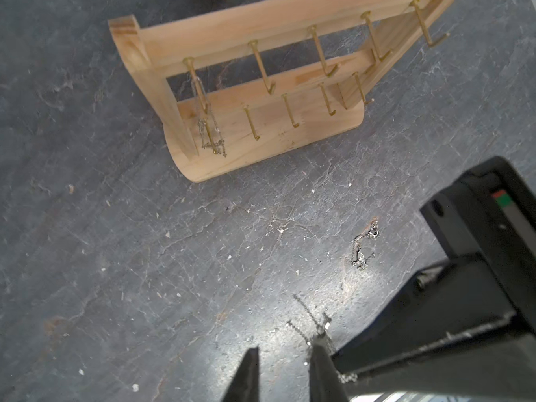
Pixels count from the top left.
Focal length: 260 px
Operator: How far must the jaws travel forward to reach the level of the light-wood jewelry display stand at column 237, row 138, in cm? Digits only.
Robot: 26.1
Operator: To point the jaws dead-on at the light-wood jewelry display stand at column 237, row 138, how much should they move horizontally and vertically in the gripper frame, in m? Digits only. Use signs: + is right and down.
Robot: -0.056, -0.024
